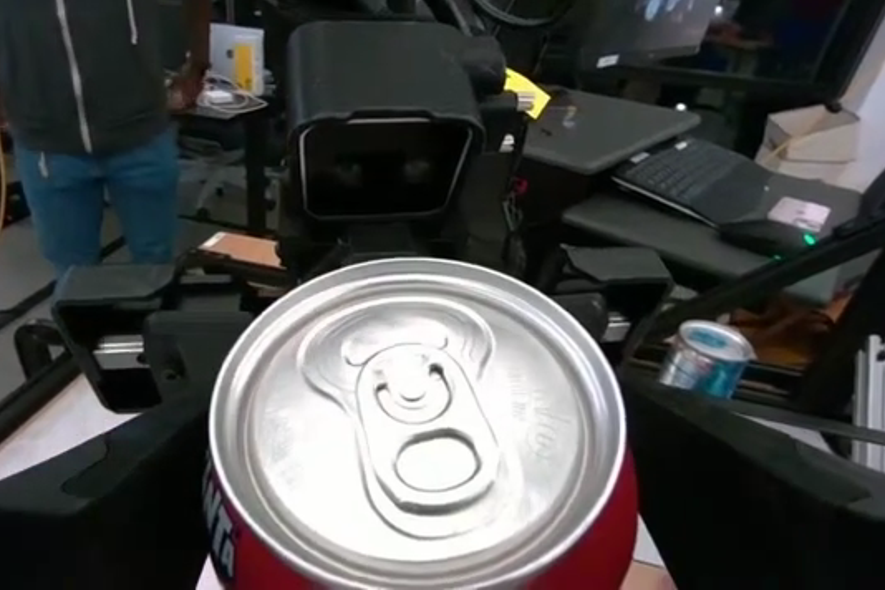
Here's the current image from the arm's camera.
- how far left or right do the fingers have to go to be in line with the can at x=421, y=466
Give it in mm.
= left: 3
